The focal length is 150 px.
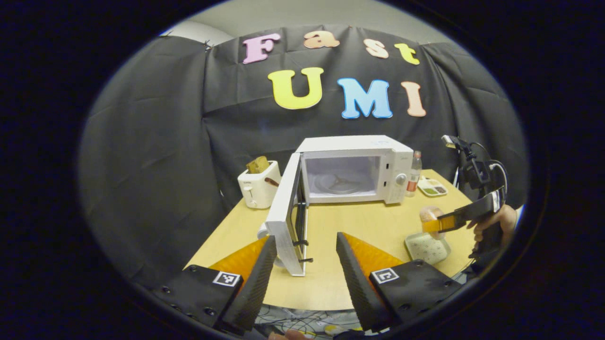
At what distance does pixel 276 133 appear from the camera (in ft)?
2.950

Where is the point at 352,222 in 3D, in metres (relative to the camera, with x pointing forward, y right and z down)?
(0.471, 0.169, 0.194)

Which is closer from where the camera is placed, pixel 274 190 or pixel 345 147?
pixel 345 147

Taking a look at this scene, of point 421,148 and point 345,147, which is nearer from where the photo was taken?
point 345,147

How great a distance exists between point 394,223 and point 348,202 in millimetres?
218

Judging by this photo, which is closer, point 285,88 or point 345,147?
point 345,147

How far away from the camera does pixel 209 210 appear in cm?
84.6

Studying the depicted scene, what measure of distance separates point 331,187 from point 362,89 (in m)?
0.735

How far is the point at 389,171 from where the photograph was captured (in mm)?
464

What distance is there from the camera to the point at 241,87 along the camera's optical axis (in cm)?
77.7

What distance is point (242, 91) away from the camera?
788 mm

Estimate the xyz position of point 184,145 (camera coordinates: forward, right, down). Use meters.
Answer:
(0.681, -0.709, -0.183)

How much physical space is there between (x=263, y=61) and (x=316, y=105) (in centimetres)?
52.1

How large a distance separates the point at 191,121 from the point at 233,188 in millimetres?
623

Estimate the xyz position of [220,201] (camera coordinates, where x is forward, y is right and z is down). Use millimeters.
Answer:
(958, -597, 239)

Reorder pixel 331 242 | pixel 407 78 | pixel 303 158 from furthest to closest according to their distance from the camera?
pixel 407 78, pixel 303 158, pixel 331 242

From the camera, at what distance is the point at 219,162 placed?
3.146 ft

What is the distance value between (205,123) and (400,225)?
1.233 m

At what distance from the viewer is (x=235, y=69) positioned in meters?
0.724

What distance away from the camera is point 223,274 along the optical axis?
0.061 metres

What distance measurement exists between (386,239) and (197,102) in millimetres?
1282

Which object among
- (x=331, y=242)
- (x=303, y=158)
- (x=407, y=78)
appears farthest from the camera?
(x=407, y=78)

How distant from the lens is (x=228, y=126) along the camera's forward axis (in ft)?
2.839
